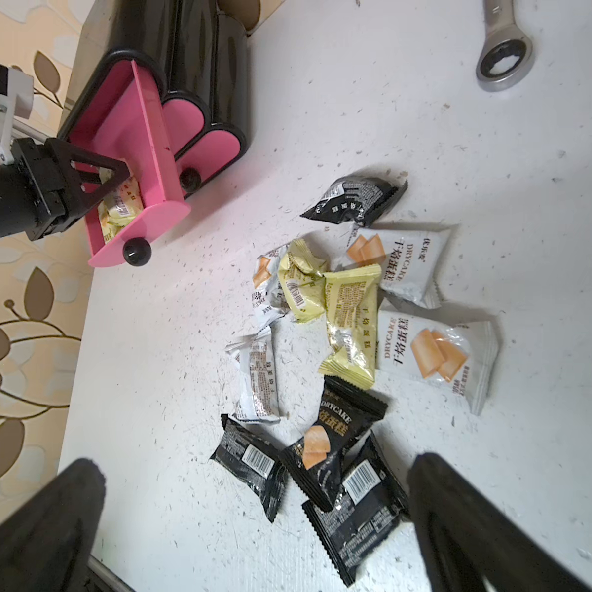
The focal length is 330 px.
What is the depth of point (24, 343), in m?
0.707
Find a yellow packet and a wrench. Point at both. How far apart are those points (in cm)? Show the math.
Yellow packet: at (351, 294), depth ≈ 25.5 cm
Wrench: at (505, 40), depth ≈ 23.4 cm
Difference in the image plane ≈ 19.7 cm
Depth difference = 25.5 - 23.4 = 2.1 cm
Straight-line distance = √(difference in the image plane² + depth difference²) = √(19.7² + 2.1²) = 19.8 cm
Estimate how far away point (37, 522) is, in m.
0.070
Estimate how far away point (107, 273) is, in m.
0.688
